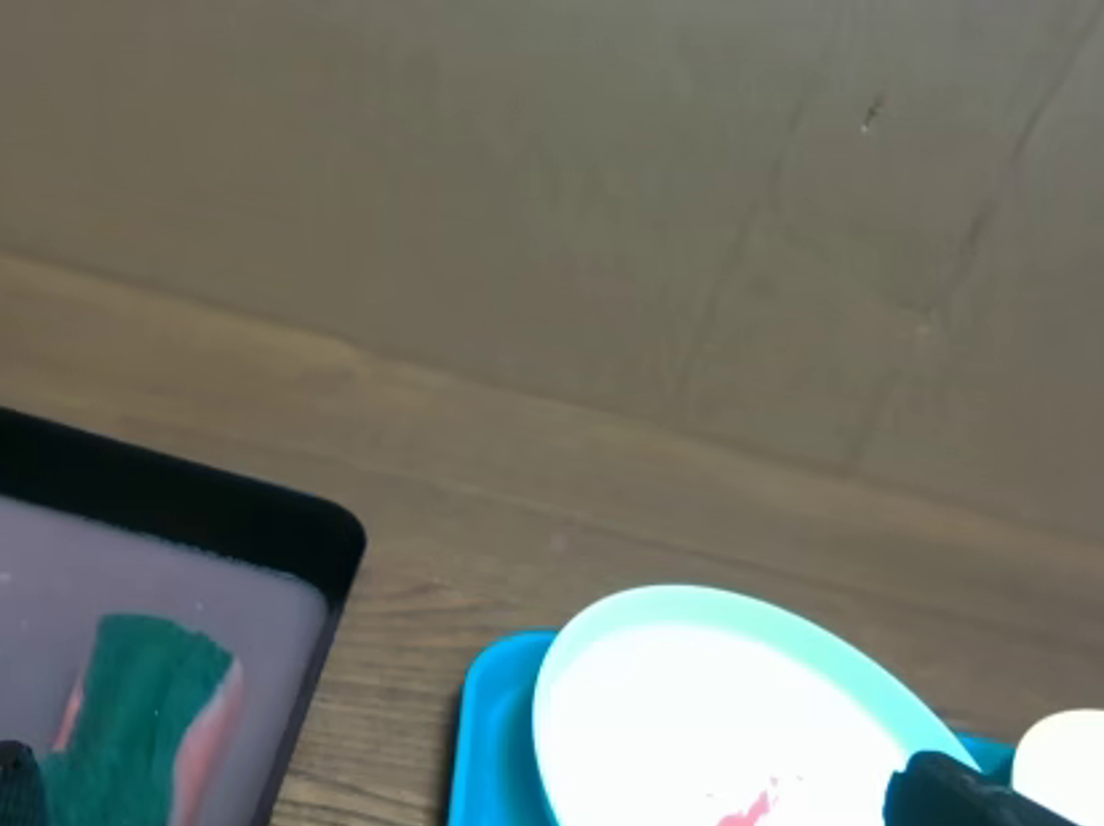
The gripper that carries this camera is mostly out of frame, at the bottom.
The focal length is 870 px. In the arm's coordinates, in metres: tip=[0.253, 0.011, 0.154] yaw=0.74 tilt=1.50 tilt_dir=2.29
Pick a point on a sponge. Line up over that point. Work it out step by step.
Sponge: at (132, 736)
Going straight down, the gripper lands: below the picture
Offset right in the picture ≈ -0.061 m
Offset up in the picture ≈ 0.114 m
Picture right, in the arm's axes = (cos(yaw), sin(yaw)) = (cos(0.74), sin(0.74)) = (0.738, 0.674)
Picture up, in the arm's axes = (-sin(yaw), cos(yaw)) = (-0.674, 0.738)
Move = offset right · picture right + offset up · picture up = -0.061 · (0.738, 0.674) + 0.114 · (-0.674, 0.738) = (-0.122, 0.043) m
Goal = tip + move = (0.253, 0.011) + (-0.122, 0.043) = (0.131, 0.054) m
Distance to move = √((-0.122)² + 0.043²) = 0.129 m
Already lined up (within 0.02 m)? 0.129 ≥ 0.02, so no
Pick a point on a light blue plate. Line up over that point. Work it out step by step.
Light blue plate: at (733, 776)
Going straight down, the gripper lands: below the picture
Offset right in the picture ≈ 0.148 m
Offset up in the picture ≈ 0.161 m
Picture right, in the arm's axes = (cos(yaw), sin(yaw)) = (cos(0.74), sin(0.74)) = (0.738, 0.674)
Picture up, in the arm's axes = (-sin(yaw), cos(yaw)) = (-0.674, 0.738)
Move = offset right · picture right + offset up · picture up = 0.148 · (0.738, 0.674) + 0.161 · (-0.674, 0.738) = (0.001, 0.219) m
Goal = tip + move = (0.253, 0.011) + (0.001, 0.219) = (0.254, 0.230) m
Distance to move = √(0.001² + 0.219²) = 0.219 m
Already lined up (within 0.02 m)? 0.219 ≥ 0.02, so no
